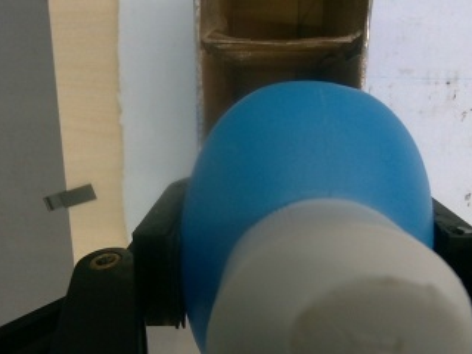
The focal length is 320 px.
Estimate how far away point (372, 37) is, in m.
0.349
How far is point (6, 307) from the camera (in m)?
1.163
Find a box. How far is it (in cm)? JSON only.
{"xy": [283, 44], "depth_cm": 20.8}
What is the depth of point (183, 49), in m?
0.359
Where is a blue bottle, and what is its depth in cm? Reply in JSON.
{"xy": [306, 170], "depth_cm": 8.2}
